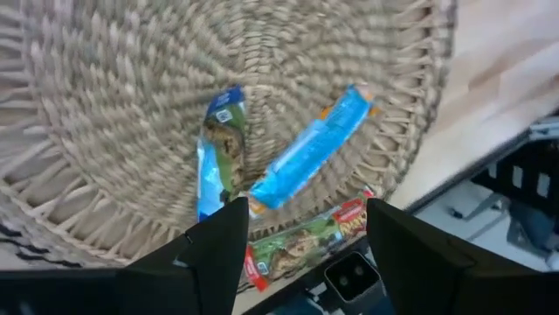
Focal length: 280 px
How far forward must the end effector still travel before its fingertips come level with the wicker basket at <117, 66>?

7.2 centimetres

What would it take, sideways and vertically, for the arm to point at the wicker basket at <117, 66>?

left: 10.4 centimetres; up: 5.1 centimetres

